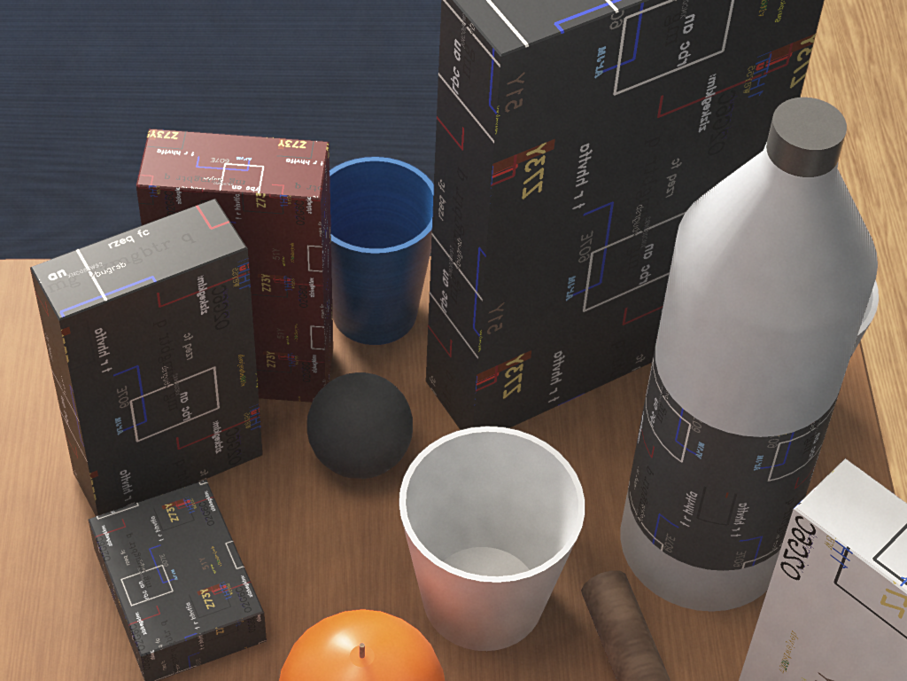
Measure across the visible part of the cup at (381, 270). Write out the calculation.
True size ≈ 10.8 cm
Edge pixels: (381, 157), (381, 344)
Apparent size = 344 − 157 = 187 px
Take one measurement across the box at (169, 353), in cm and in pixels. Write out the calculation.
True size ≈ 10.0 cm
Edge pixels: (53, 379), (253, 336)
Apparent size = √((253 − 53)² + (379 − 336)²) = 205 px
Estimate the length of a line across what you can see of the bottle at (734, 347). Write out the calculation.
True size ≈ 8.6 cm
Edge pixels: (660, 324), (842, 382)
Apparent size = √((842 − 660)² + (382 − 324)²) = 191 px
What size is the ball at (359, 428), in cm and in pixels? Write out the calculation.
True size ≈ 5.5 cm
Edge pixels: (359, 372), (359, 478)
Apparent size = 478 − 372 = 106 px
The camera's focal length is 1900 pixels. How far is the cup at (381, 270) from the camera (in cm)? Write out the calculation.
Depth = focal length × true size / apparent size = 1900 × 10.8 / 187 = 109.7 cm
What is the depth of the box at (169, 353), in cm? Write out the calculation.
Depth = focal length × true size / apparent size = 1900 × 10.0 / 205 = 92.7 cm
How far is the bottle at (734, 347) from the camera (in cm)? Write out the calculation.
Depth = focal length × true size / apparent size = 1900 × 8.6 / 191 = 85.5 cm
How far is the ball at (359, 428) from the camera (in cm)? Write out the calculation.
Depth = focal length × true size / apparent size = 1900 × 5.5 / 106 = 98.6 cm
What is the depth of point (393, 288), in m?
1.04
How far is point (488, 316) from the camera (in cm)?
95.8
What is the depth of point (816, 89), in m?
2.47
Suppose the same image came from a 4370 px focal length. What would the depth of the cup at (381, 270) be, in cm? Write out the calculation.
Depth = focal length × true size / apparent size = 4370 × 10.8 / 187 = 252.4 cm
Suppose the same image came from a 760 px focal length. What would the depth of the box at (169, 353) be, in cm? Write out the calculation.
Depth = focal length × true size / apparent size = 760 × 10.0 / 205 = 37.1 cm
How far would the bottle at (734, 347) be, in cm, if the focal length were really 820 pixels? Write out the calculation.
Depth = focal length × true size / apparent size = 820 × 8.6 / 191 = 36.9 cm
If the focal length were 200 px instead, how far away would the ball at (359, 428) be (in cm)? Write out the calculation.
Depth = focal length × true size / apparent size = 200 × 5.5 / 106 = 10.4 cm
